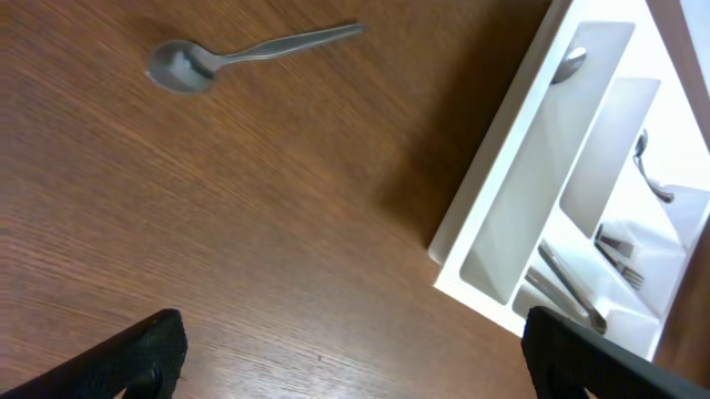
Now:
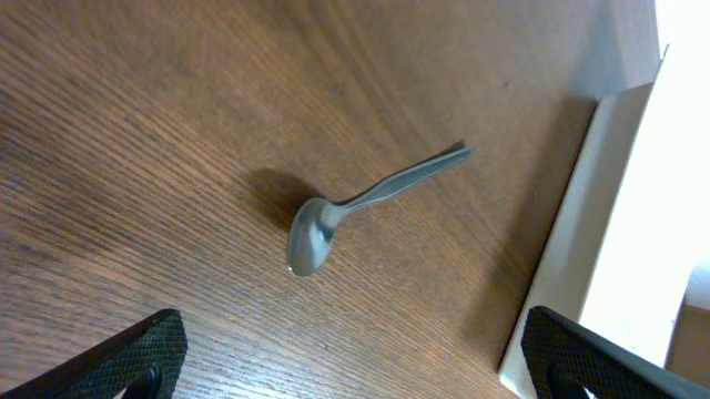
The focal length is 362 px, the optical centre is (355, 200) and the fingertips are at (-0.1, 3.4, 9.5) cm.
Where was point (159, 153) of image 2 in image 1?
out of view
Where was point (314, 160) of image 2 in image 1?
[191, 16]
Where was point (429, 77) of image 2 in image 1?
out of view
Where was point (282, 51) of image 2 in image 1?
out of view
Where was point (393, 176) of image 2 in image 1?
[273, 40]
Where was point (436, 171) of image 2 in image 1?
[322, 41]
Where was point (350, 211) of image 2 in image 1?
[228, 61]
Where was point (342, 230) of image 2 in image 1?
[223, 77]
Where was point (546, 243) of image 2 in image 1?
[484, 137]
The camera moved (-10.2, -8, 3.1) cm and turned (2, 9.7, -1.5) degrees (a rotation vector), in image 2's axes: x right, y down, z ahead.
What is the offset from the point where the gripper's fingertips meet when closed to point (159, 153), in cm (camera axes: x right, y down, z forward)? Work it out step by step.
In image 1: out of view, so can't triangulate
Depth by eye ~ 11.2 cm
Right of the camera = (x - centre x) * depth / focal length = (159 - 355) * 11.2 / 362 = -6.1 cm
Down from the camera = (y - centre y) * depth / focal length = (153 - 200) * 11.2 / 362 = -1.5 cm
Offset = (right, down, depth) - fingertips = (-6.1, -1.5, 11.2) - (-0.1, 3.4, 9.5) = (-6.0, -4.9, 1.7) cm
Is that point where the fingertips would close? no
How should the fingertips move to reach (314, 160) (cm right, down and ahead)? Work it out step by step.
In image 1: (191, 16)
Lens distortion: small
Corrected for the turn = (191, 16) rotated by (-2, -9.7, 1.5) degrees = (120, 9)
Parallax in x = 120 - 314 = -194 px
Pixels from centre = 120 - 355 = -235 px
Depth = (focal length * move right - pixels from centre * move ahead) / parallax = (362 * (-10.2) - (-235) * 3.1) / (-194) = (-3692.4 - (-728.5)) / (-194) = -2963.9 / (-194) = 15.3 cm
Right of the camera = (x - centre x) * depth / focal length = (314 - 355) * 15.3 / 362 = -1.7 cm
Down from the camera = (y - centre y) * depth / focal length = (160 - 200) * 15.3 / 362 = -1.7 cm
Offset = (right, down, depth) - fingertips = (-1.7, -1.7, 15.3) - (-0.1, 3.4, 9.5) = (-1.6, -5.1, 5.8) cm
Is that point where the fingertips would close? no
